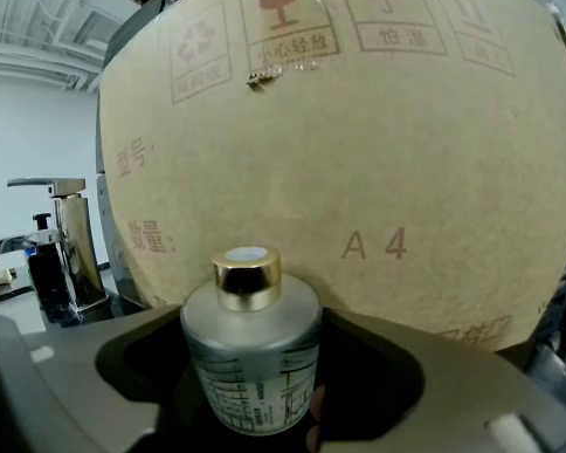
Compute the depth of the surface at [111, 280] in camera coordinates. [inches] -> 27.4
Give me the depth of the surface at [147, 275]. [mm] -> 162
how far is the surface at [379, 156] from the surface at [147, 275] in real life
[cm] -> 23.3
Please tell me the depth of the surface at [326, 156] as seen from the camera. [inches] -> 3.4
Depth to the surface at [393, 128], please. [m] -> 0.075
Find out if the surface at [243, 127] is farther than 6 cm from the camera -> yes
